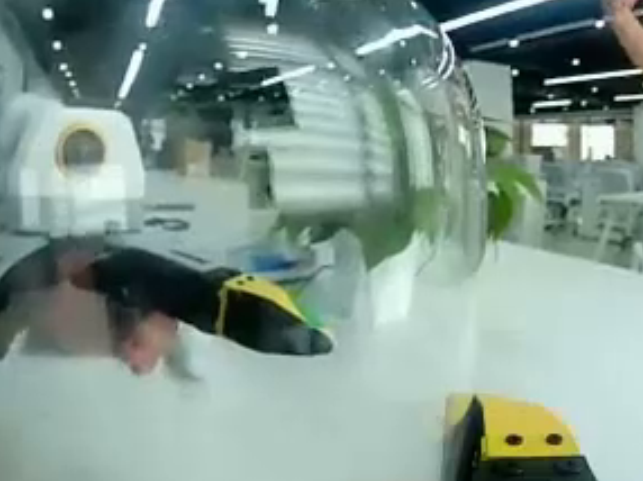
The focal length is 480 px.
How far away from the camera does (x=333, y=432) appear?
0.08 meters

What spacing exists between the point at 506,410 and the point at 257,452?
0.06 meters

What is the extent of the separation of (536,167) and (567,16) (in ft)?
5.64

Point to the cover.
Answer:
(189, 133)

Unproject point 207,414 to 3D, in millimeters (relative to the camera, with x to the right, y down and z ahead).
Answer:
(-17, 29, 73)

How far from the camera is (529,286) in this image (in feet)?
2.83

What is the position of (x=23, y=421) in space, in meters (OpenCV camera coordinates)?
(-0.046, 0.032, 0.063)

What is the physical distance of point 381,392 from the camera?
0.09 m

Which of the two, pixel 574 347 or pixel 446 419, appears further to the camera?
pixel 574 347

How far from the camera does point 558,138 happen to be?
5118mm

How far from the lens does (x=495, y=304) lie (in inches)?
29.96

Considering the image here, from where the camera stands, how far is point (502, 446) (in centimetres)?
8.4

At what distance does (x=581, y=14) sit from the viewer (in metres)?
4.00

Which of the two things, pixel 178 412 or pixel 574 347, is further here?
pixel 574 347

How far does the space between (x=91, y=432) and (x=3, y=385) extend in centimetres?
1.7

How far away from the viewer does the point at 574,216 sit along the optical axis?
15.493ft

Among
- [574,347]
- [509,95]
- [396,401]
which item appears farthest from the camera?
[509,95]
